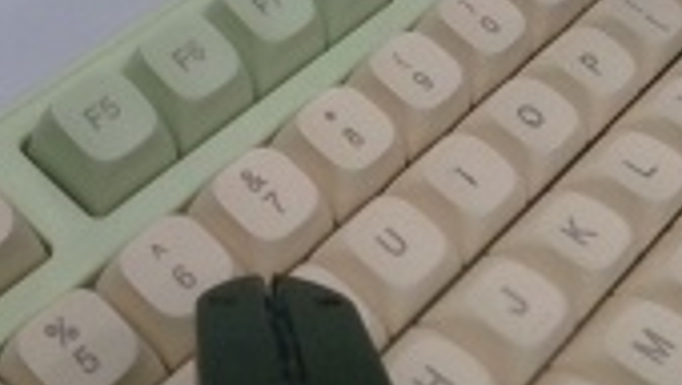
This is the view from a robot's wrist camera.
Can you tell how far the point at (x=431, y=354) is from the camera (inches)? 5 inches
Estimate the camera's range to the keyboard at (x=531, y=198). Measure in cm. 16 centimeters
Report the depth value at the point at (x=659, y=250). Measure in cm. 15 centimeters
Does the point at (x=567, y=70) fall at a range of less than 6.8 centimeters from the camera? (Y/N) N
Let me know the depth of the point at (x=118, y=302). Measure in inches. 5 inches
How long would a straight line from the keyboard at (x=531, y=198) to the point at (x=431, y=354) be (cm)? 4 centimeters
